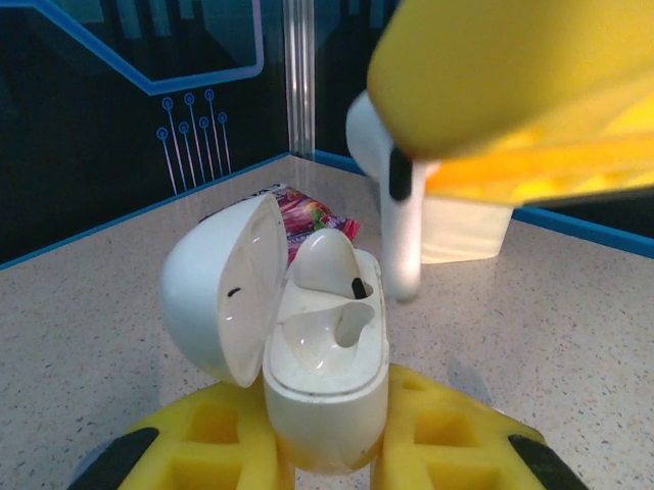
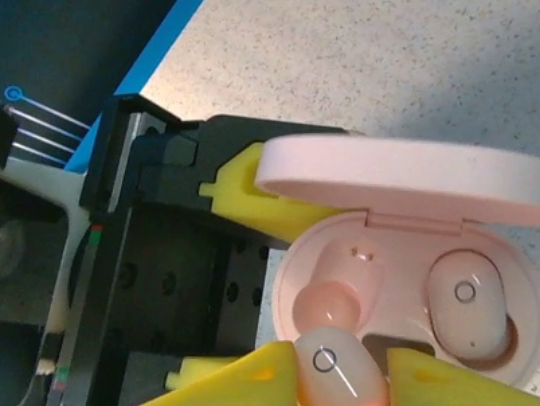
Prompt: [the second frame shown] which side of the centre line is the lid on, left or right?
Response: right

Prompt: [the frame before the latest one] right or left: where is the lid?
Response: left

